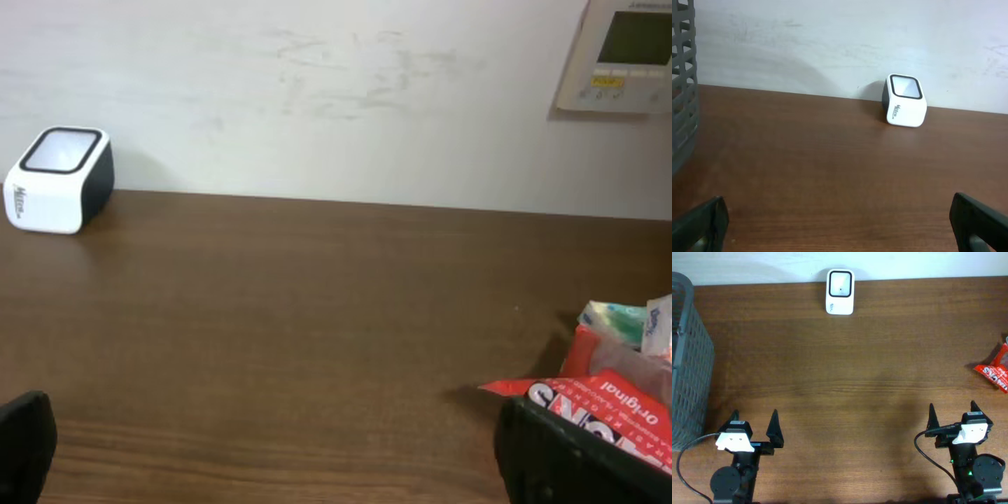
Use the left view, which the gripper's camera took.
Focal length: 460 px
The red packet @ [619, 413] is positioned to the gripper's right.
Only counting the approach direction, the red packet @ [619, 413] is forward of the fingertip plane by 12.7 cm.
